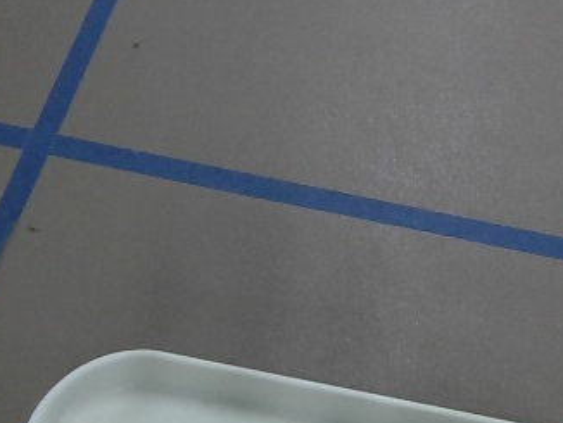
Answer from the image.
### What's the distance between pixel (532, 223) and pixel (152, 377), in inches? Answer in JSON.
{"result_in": 6.3}

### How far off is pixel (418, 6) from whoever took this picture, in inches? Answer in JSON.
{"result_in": 14.6}

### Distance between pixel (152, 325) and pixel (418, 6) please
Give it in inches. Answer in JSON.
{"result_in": 7.6}

